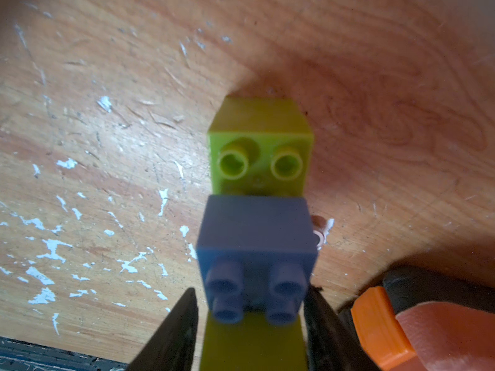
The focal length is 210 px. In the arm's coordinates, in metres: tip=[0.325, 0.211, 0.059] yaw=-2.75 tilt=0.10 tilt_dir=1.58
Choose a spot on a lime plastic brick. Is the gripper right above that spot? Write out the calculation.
Lime plastic brick: pixel (260, 137)
Spot straight below the gripper: (256, 225)
Offset right in the image ≈ 0.002 m
Offset up in the image ≈ 0.071 m
Image right, in the arm's axes = (cos(yaw), sin(yaw)) = (cos(-2.75), sin(-2.75)) = (-0.924, -0.382)
Image up, in the arm's axes = (-sin(yaw), cos(yaw)) = (0.382, -0.924)
Move = offset right × image right + offset up × image up = 0.002 × (-0.924, -0.382) + 0.071 × (0.382, -0.924) = (0.025, -0.066) m
New position = tip + move = (0.325, 0.211) + (0.025, -0.066) = (0.350, 0.145) m
Length of the move = √(0.025² + (-0.066)²) = 0.071 m
Lined up (within 0.02 m)? 0.071 ≥ 0.02, so no
